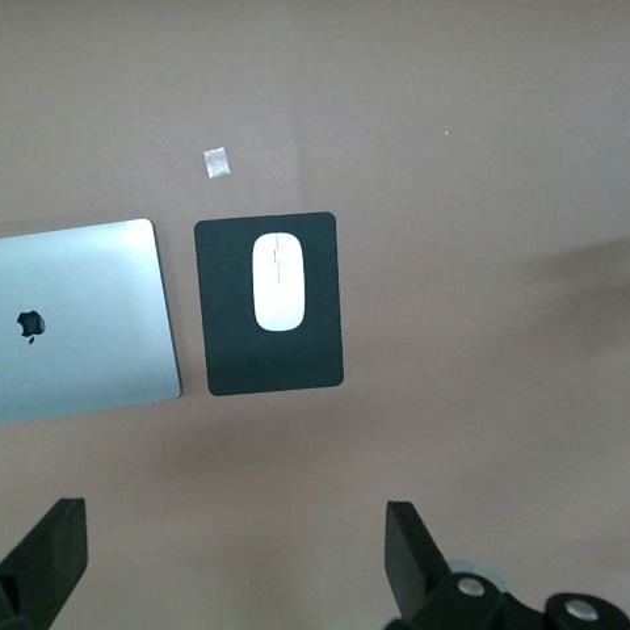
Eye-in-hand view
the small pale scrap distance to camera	56.9 cm
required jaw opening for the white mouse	5.8 cm
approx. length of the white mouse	11.5 cm
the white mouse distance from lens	58.8 cm
